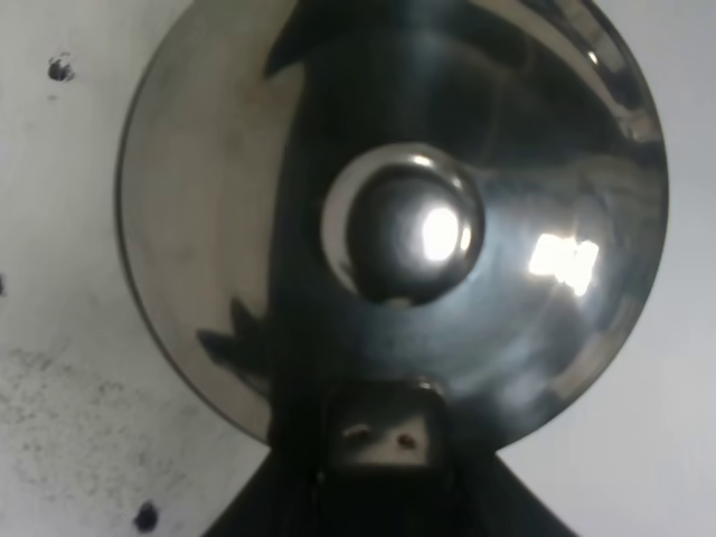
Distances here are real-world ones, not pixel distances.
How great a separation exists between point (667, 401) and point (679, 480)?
0.88 inches

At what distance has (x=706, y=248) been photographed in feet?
0.628

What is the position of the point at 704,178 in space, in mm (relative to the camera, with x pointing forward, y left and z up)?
(191, -97, 23)

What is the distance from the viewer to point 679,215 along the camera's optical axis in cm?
19.3

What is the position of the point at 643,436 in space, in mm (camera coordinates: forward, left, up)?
(197, -82, -50)

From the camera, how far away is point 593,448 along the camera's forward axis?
20.0 cm

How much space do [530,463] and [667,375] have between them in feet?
0.153

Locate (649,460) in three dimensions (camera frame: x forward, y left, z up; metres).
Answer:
(0.196, -0.083, -0.056)

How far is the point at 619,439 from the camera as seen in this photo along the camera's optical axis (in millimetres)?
198

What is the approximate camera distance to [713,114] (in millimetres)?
191

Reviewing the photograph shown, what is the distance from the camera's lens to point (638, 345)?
197 mm

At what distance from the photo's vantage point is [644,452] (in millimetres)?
196

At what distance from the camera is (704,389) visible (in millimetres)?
192

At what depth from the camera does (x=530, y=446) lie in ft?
0.670
